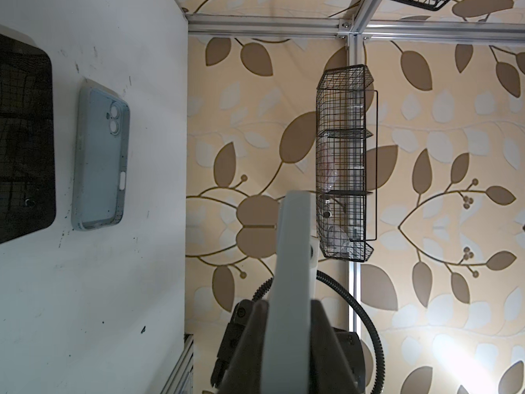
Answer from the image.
Q1. how much to nudge the hand left or right for the light blue case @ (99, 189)
Give it in centimeters. Round it.
A1. 22 centimeters to the left, more or less.

Q2. How far must the end effector move forward until its tips are level with the light blue case? Give it in centimeters. Round it.
A2. About 20 centimeters along the axis.

